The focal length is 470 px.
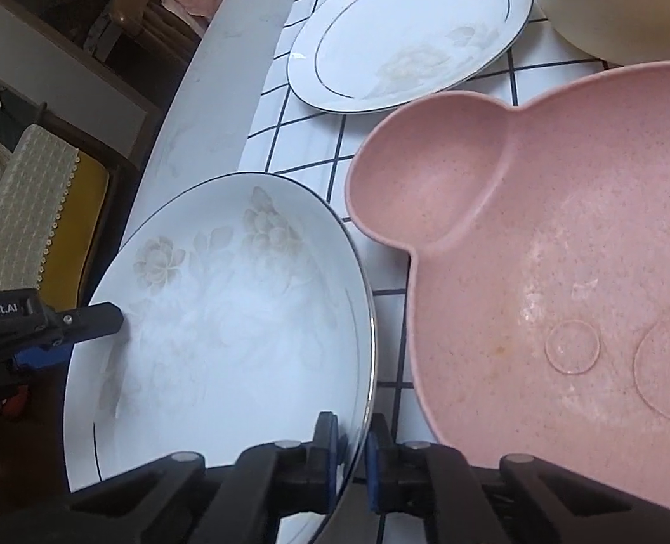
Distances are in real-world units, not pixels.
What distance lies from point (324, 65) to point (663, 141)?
0.202 metres

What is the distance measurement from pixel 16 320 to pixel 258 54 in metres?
0.264

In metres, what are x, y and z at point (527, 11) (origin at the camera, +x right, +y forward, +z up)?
(0.100, 0.208, 0.141)

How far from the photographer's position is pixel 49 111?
1.537m

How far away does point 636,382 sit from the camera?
0.416 feet

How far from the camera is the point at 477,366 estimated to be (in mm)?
145

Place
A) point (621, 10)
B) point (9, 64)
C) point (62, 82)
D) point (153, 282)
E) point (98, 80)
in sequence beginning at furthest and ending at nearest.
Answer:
point (98, 80) → point (62, 82) → point (9, 64) → point (153, 282) → point (621, 10)

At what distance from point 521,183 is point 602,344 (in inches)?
2.62

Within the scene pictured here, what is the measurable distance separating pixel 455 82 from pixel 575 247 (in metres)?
0.101

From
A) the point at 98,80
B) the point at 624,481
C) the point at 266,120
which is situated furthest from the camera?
the point at 98,80

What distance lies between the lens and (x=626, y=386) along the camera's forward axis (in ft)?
0.421

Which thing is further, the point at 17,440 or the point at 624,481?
the point at 17,440

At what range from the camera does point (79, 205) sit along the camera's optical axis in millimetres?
1612

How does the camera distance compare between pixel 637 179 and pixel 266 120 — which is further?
pixel 266 120

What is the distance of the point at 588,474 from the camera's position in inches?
4.78

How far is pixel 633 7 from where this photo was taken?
13.2cm

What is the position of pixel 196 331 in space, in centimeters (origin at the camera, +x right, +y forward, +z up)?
(-6.5, 21.3, -2.7)

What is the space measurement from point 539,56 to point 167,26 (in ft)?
2.894

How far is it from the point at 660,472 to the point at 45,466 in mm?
2043

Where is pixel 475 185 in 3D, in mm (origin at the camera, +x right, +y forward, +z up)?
(54, 175, 34)

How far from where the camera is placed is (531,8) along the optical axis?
210mm

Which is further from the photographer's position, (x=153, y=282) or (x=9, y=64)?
(x=9, y=64)

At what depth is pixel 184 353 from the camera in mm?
213
